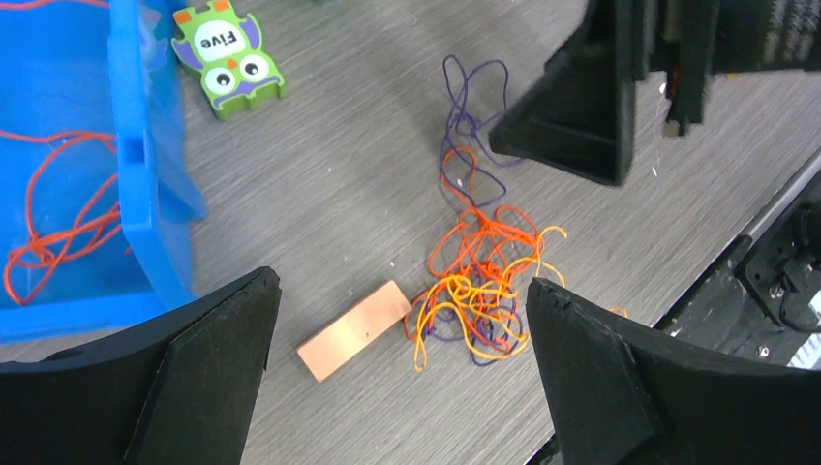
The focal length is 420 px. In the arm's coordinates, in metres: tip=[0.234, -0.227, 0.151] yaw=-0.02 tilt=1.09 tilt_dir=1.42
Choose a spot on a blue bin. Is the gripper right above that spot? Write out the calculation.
Blue bin: at (89, 63)
Going straight down, the gripper lands at: (353, 301)
Gap right in the picture ≈ -0.170 m
Gap up in the picture ≈ 0.145 m
Picture right, in the arm's axes = (cos(yaw), sin(yaw)) = (cos(-0.02), sin(-0.02)) = (1.000, -0.020)
Picture up, in the arm's axes = (-sin(yaw), cos(yaw)) = (0.020, 1.000)
Move = gap right × picture right + gap up × picture up = -0.170 × (1.000, -0.020) + 0.145 × (0.020, 1.000) = (-0.167, 0.148) m
Goal = tip + move = (0.234, -0.227) + (-0.167, 0.148) = (0.067, -0.079) m
Distance to move = √((-0.167)² + 0.148²) = 0.223 m
Lined up (within 0.02 m)? 0.223 ≥ 0.02, so no
